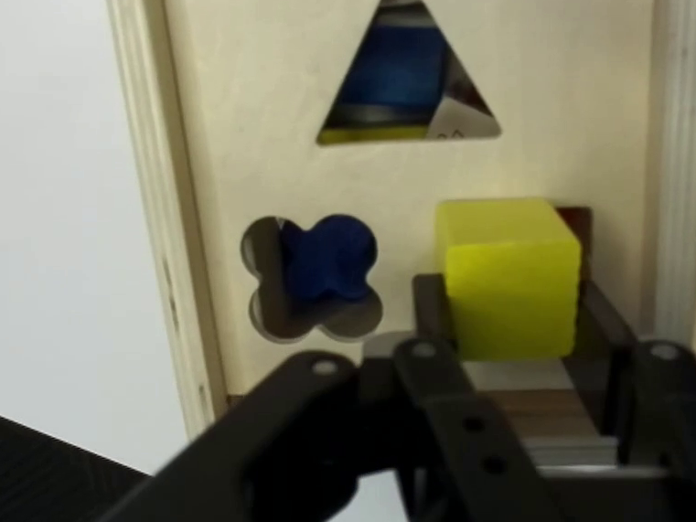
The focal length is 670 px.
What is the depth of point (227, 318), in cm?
19.5
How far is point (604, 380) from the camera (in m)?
0.138
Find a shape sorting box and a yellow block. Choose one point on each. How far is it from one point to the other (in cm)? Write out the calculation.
Shape sorting box: pixel (567, 51), depth ≈ 16.5 cm
Yellow block: pixel (512, 284), depth ≈ 15.9 cm
Difference in the image plane ≈ 5.9 cm
Depth difference = 16.5 - 15.9 = 0.6 cm
Total distance = √(difference in the image plane² + depth difference²) = √(5.9² + 0.6²) = 5.9 cm
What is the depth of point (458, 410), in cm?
10.1
